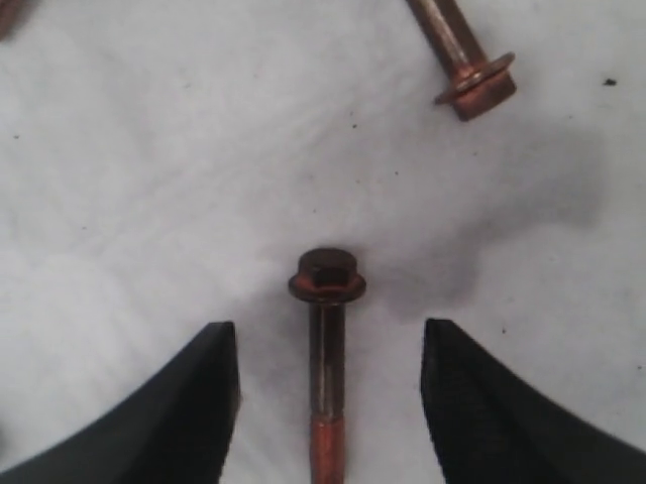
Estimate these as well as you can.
Q1. What's the extra depth of the spot at (385, 364) beyond the spot at (517, 460)?
A1. approx. 8.9 cm

Q2. From the camera, how far is the bolt near (325, 277)?
A2. approx. 13.5 cm

Q3. The spot at (404, 332) — depth?
A3. approx. 15.4 cm

